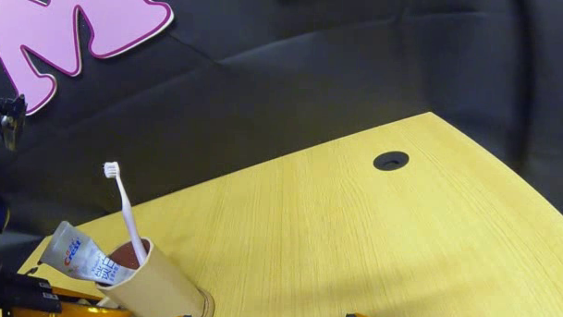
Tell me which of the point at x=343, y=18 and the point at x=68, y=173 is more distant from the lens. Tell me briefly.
The point at x=68, y=173, by depth.
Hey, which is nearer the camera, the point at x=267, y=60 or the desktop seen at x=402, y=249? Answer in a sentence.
The desktop seen at x=402, y=249 is the nearer one.
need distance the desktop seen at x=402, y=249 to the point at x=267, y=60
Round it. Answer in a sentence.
They're about 34cm apart.
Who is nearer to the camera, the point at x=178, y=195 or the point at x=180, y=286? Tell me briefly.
the point at x=180, y=286
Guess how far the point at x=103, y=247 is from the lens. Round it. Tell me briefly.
50cm, roughly.
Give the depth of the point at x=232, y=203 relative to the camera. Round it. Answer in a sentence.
It's about 47cm away.
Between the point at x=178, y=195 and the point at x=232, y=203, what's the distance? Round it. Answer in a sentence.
The distance is about 17cm.
